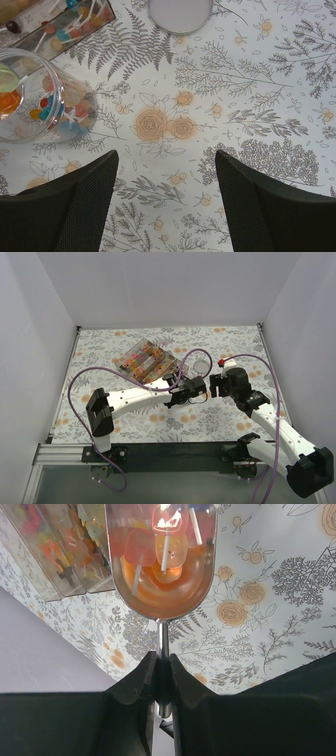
[request] Range to the metal scoop at <160, 583>? Use centimetres. Roughly is fine. Don't use digits.
[reply] Twelve centimetres
[request] Distance of pixel <167, 541> from the lens? Use centimetres. Roughly is fine. Don't use digits.
[reply] Twelve centimetres
[request] Tell me if pixel <63, 626> is nearer to the camera than 100 centimetres.
[reply] Yes
[request] What's the camera depth reading for pixel <92, 600>? Use centimetres. Roughly is fine. Don't use digits.
[reply] Forty-three centimetres
